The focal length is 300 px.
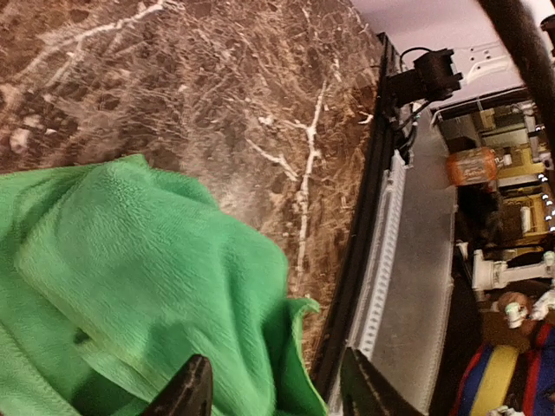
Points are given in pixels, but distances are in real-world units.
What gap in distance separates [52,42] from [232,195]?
195 mm

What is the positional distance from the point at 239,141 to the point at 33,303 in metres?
0.211

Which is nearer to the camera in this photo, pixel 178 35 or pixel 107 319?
pixel 107 319

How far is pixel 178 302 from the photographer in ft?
0.423

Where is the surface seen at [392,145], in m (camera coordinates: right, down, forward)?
(0.221, -0.116, 0.500)

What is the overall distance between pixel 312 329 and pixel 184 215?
0.220m

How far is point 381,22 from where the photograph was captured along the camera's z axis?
601mm

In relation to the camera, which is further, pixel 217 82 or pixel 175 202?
pixel 217 82

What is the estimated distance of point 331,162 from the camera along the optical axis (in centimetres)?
35.9

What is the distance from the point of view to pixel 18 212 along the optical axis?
13.2cm

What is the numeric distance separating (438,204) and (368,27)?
1.493ft

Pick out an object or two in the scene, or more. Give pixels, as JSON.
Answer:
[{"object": "green towel", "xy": [234, 269]}]

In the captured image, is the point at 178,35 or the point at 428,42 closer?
the point at 178,35

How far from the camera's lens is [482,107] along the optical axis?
2.317 feet

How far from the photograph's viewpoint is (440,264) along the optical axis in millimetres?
634

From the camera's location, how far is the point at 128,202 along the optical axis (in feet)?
0.429

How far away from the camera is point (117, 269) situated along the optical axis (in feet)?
0.414

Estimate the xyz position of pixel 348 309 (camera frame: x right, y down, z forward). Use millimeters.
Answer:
(97, 125, 348)
